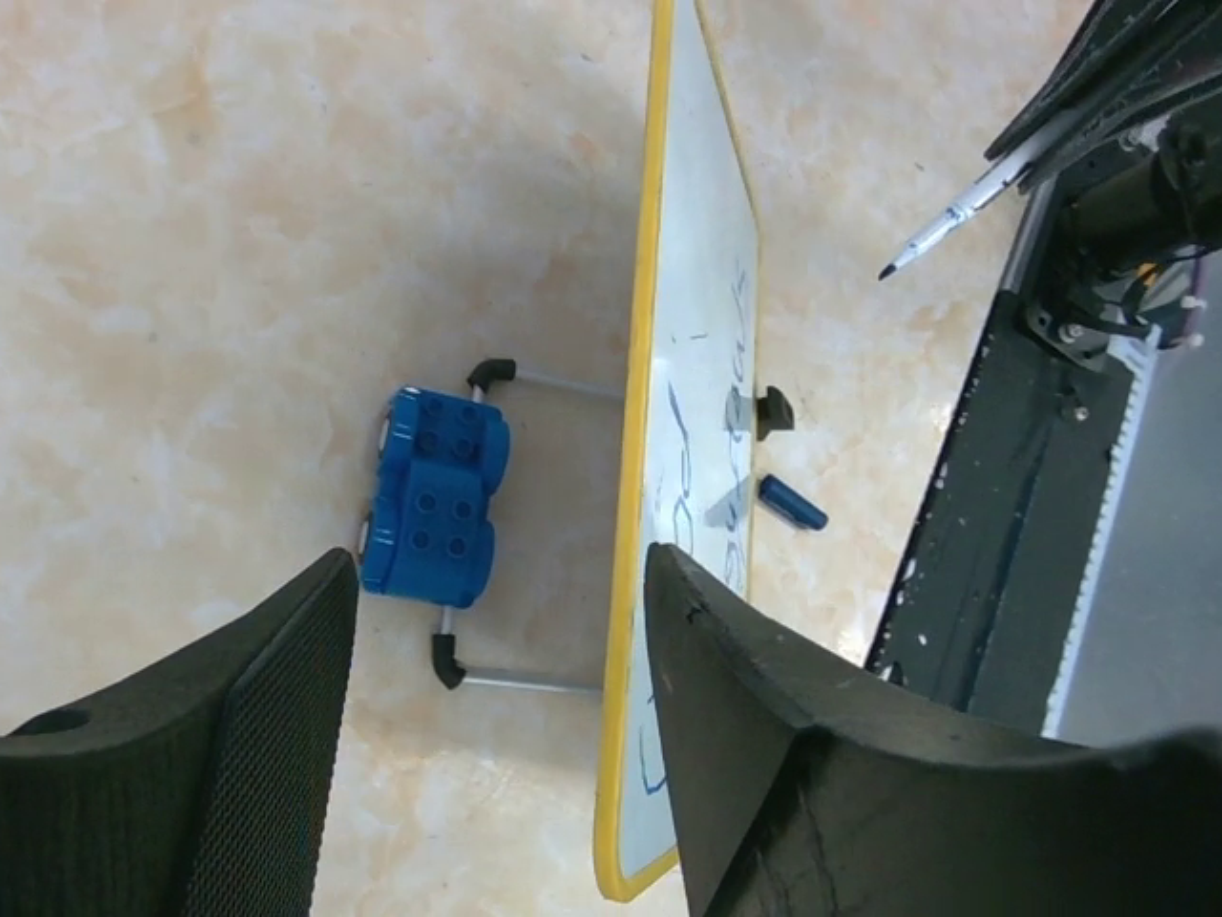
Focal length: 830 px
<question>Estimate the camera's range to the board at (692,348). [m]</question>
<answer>0.288 m</answer>
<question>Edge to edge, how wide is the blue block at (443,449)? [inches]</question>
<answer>2.0 in</answer>
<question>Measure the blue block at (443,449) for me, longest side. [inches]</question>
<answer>3.7 in</answer>
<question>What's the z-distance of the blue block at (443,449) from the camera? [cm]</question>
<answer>37.7 cm</answer>
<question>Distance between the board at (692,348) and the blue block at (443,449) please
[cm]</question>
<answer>13.3 cm</answer>
